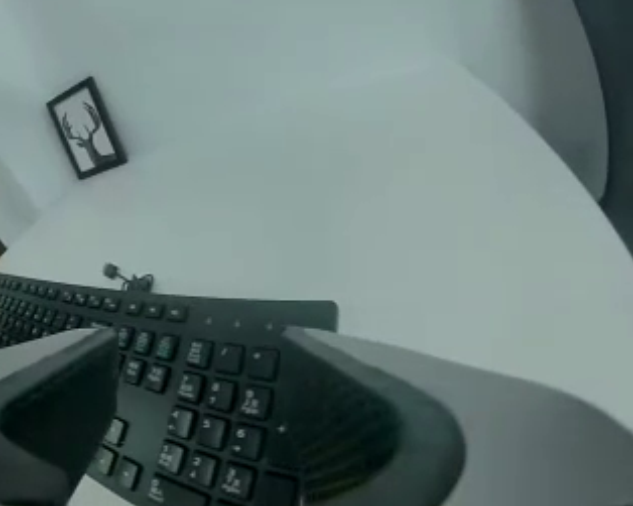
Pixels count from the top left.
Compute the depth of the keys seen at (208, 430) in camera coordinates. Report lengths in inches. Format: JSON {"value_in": 6.0}
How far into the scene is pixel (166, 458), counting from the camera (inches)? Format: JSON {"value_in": 5.6}
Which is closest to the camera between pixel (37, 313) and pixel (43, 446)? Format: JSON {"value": "pixel (43, 446)"}
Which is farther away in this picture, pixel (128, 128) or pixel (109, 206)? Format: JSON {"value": "pixel (128, 128)"}
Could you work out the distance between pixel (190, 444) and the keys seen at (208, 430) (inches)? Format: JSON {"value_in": 0.5}
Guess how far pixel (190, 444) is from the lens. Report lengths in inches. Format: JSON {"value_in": 5.8}
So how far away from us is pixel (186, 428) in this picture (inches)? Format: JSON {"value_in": 6.0}
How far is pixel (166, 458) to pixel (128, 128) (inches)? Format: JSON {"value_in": 23.8}
